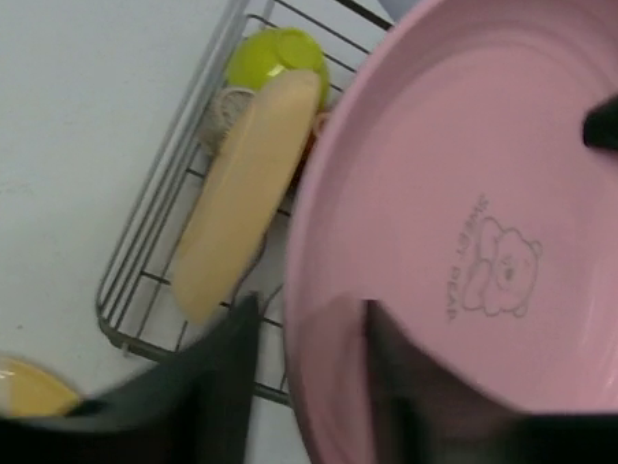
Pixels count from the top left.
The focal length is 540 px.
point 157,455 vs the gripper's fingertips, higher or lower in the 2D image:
Lower.
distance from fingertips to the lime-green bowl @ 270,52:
0.420 meters.
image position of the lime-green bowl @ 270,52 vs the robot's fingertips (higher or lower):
Higher.
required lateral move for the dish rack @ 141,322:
Left.
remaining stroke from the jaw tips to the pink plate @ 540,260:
0.048 meters.
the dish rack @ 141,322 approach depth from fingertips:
0.141 meters.
